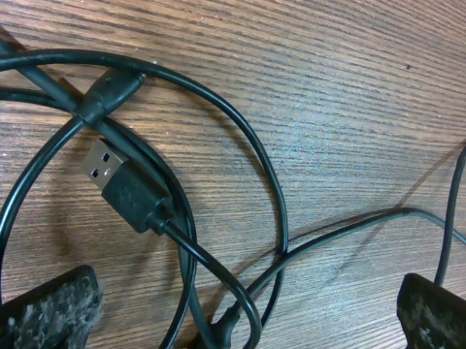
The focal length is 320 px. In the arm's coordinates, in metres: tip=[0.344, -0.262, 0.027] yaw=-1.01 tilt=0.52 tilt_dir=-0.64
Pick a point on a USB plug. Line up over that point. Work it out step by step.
USB plug: at (101, 167)
Spot straight below the gripper: (204, 233)
Gap right in the image: about -0.034 m
Gap up in the image: about 0.033 m
Image right, in the arm's axes = (cos(yaw), sin(yaw)) = (cos(-1.01), sin(-1.01)) = (0.532, -0.847)
Image up, in the arm's axes = (-sin(yaw), cos(yaw)) = (0.847, 0.532)
Move = gap right * image right + gap up * image up = -0.034 * (0.532, -0.847) + 0.033 * (0.847, 0.532) = (0.010, 0.046) m
Target = tip + move = (0.344, -0.262) + (0.010, 0.046) = (0.354, -0.216) m
Length of the move = sqrt(0.010^2 + 0.046^2) = 0.047 m
Lined up before the move (within 0.02 m)? 0.047 >= 0.02, so no
